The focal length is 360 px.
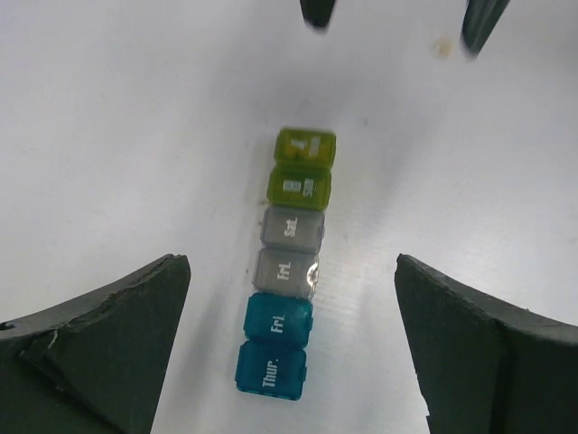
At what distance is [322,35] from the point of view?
302mm

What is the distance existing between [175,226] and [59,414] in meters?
0.193

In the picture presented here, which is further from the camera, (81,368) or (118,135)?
(118,135)

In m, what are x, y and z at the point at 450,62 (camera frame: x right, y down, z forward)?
(0.131, -0.129, 0.287)

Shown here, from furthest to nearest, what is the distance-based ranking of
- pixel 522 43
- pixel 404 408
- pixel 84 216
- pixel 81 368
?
1. pixel 522 43
2. pixel 84 216
3. pixel 404 408
4. pixel 81 368

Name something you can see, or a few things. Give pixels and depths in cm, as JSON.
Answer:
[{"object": "containers", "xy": [289, 262], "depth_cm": 22.3}]

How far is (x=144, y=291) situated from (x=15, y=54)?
33.8 centimetres

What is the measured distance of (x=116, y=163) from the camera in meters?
0.278

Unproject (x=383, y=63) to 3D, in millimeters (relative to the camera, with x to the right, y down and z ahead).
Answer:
(77, -129, 290)

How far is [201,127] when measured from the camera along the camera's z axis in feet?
0.925

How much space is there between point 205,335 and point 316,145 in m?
0.149

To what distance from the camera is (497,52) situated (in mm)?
287

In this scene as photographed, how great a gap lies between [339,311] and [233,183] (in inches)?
4.70

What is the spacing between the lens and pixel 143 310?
4.21 inches

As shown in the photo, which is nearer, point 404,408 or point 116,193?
point 404,408

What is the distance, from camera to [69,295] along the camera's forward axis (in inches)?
9.77

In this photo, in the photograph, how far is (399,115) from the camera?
275mm

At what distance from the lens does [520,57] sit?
0.933 ft
